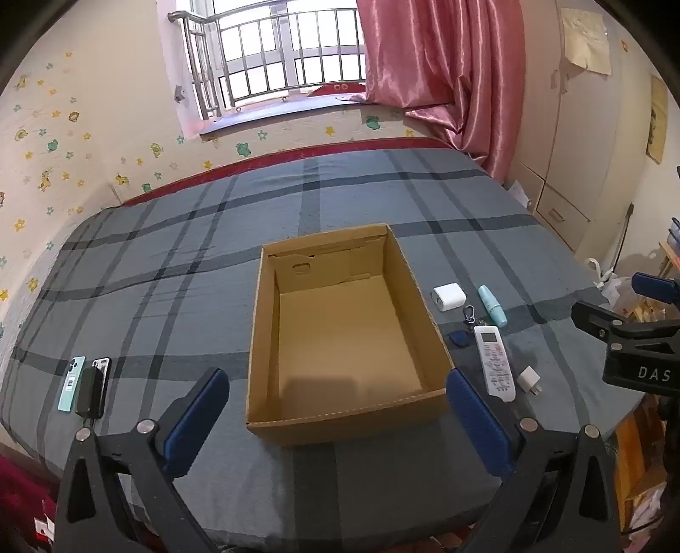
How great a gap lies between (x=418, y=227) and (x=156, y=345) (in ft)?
2.147

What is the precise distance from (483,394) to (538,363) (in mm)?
380

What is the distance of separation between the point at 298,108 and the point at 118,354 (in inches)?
50.97

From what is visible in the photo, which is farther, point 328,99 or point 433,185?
point 328,99

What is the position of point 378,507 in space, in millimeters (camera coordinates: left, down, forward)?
(-52, 259, 238)

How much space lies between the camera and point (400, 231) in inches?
23.53

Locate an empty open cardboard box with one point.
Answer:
[340,409]

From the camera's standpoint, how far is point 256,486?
0.264 metres

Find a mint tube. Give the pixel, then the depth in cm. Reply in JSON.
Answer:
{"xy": [491, 305], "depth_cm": 40.4}

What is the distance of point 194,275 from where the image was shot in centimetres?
58.5

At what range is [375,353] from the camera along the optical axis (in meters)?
0.393

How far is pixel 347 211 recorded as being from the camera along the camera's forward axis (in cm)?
68.0

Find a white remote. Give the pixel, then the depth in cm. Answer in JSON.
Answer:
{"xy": [494, 363], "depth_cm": 33.5}

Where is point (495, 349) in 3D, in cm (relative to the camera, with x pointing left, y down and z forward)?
(-25.2, 8.7, 35.1)

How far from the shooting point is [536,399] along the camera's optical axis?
288 mm

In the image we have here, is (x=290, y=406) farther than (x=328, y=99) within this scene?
No

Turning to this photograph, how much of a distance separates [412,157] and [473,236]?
513 mm

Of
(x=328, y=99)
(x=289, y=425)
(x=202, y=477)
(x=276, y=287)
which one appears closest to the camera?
(x=289, y=425)

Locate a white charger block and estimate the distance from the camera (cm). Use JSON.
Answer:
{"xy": [448, 297], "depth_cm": 42.7}

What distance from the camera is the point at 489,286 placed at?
452 mm

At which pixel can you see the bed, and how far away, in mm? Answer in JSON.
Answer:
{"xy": [170, 263], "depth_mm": 631}

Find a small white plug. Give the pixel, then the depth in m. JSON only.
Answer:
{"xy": [529, 379], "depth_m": 0.297}

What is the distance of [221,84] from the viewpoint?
1298 mm
